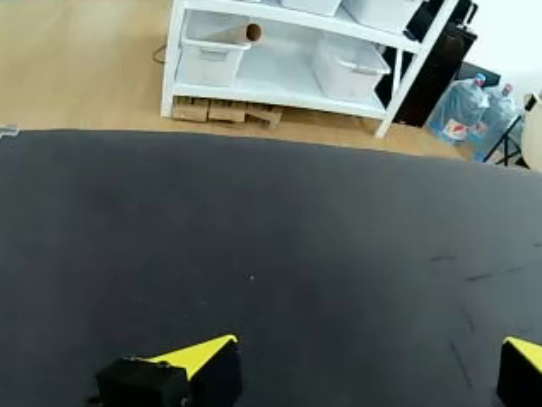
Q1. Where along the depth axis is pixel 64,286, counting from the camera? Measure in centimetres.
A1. Relative to the camera, pixel 64,286 sits at a depth of 26.7 centimetres.

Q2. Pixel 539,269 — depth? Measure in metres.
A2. The camera is separated from pixel 539,269 by 0.398 metres.

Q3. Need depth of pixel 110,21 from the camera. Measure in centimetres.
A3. Pixel 110,21 is at a depth of 219.9 centimetres.

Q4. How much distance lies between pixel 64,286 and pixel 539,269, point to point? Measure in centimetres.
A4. The Euclidean distance from pixel 64,286 to pixel 539,269 measures 57.1 centimetres.

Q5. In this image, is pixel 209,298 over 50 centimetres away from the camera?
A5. No

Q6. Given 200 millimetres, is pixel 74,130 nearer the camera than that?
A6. No

